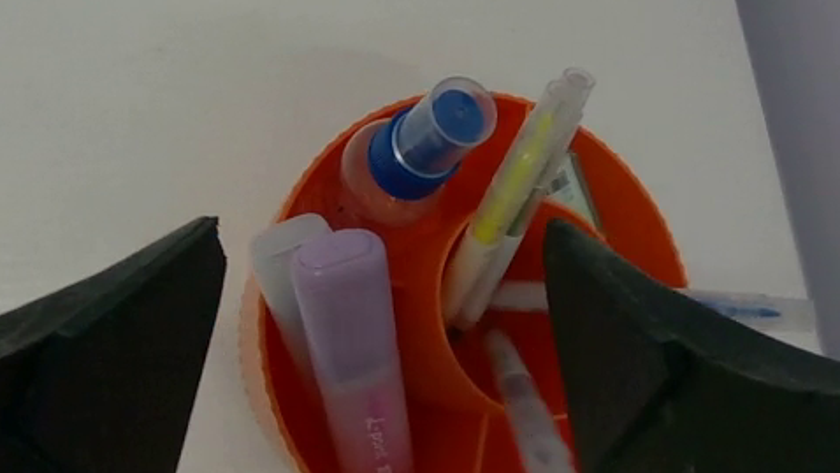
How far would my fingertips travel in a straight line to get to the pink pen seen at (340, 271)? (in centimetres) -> 1.9 cm, roughly.
